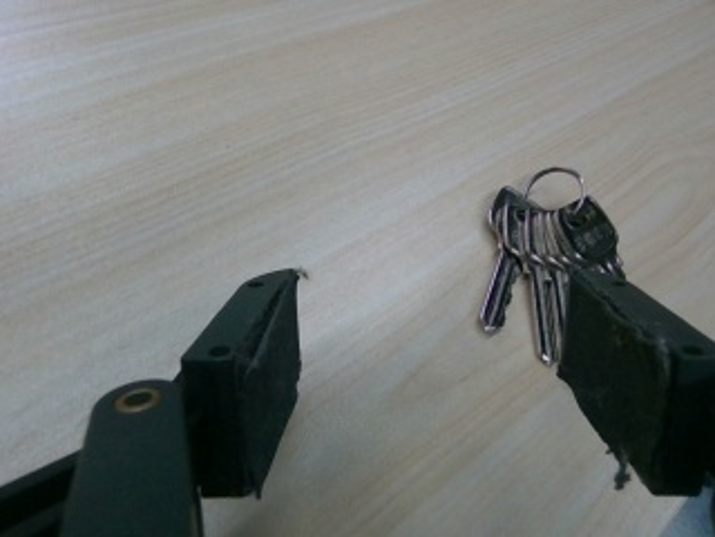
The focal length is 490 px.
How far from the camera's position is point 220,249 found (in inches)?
5.58

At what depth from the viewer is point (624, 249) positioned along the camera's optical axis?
0.176m

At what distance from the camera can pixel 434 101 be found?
0.203 metres

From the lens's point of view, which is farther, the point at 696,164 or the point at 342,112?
the point at 696,164

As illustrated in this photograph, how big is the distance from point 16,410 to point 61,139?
0.083 meters

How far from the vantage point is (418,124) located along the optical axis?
192mm

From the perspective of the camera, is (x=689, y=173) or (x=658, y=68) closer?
(x=689, y=173)

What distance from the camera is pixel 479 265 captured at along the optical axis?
15.9 cm

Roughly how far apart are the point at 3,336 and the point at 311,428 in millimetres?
74

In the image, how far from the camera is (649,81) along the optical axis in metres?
0.255

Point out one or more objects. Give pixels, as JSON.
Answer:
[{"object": "split ring", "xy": [555, 171]}]

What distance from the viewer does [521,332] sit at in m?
0.147

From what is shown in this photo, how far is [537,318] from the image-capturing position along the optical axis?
14.9 cm

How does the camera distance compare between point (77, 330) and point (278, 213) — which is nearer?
point (77, 330)

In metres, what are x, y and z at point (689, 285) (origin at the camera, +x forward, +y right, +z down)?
(0.173, 0.125, 0.006)

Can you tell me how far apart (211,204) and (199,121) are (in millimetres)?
36

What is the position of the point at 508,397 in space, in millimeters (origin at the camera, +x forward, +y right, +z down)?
(134, 42, 36)

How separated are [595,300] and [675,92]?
0.798 feet
